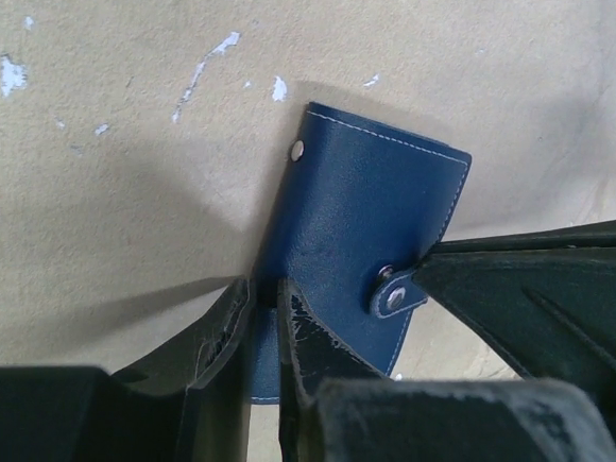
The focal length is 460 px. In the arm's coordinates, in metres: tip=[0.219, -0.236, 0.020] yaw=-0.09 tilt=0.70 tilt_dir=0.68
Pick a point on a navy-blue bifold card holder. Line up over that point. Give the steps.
Navy-blue bifold card holder: at (372, 181)
Where the gripper would land: (248, 272)
Gap right in the picture ≈ 0.040 m
Gap up in the picture ≈ 0.031 m
Picture right, in the arm's axes = (cos(yaw), sin(yaw)) = (cos(-0.09), sin(-0.09)) = (0.996, -0.090)
Picture up, in the arm's axes = (-sin(yaw), cos(yaw)) = (0.090, 0.996)
Move = gap right × picture right + gap up × picture up = 0.040 × (0.996, -0.090) + 0.031 × (0.090, 0.996) = (0.043, 0.027) m
New position = tip + move = (0.219, -0.236) + (0.043, 0.027) = (0.262, -0.209) m
Distance to move = √(0.043² + 0.027²) = 0.051 m
Already lined up (within 0.02 m)? 0.051 ≥ 0.02, so no
